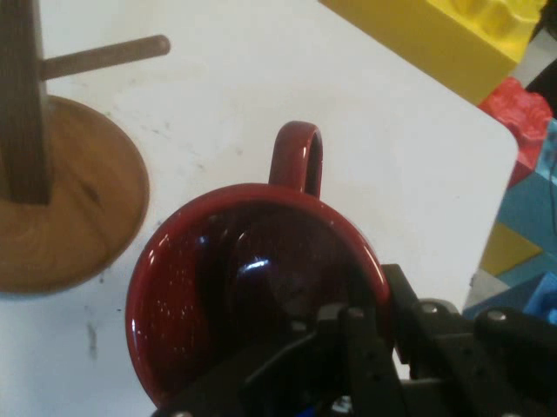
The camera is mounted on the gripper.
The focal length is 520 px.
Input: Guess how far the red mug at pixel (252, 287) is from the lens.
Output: about 0.232 metres
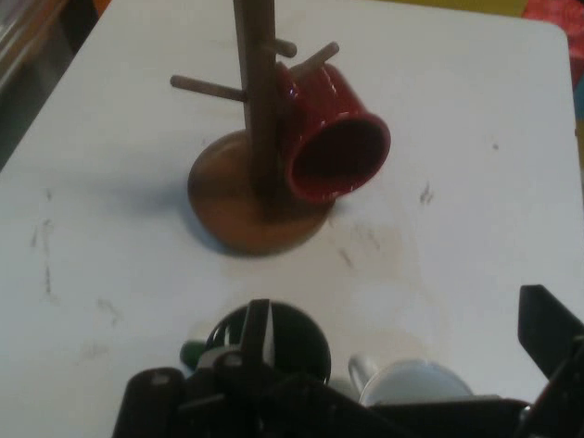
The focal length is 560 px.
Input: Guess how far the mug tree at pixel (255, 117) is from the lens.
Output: about 0.460 metres
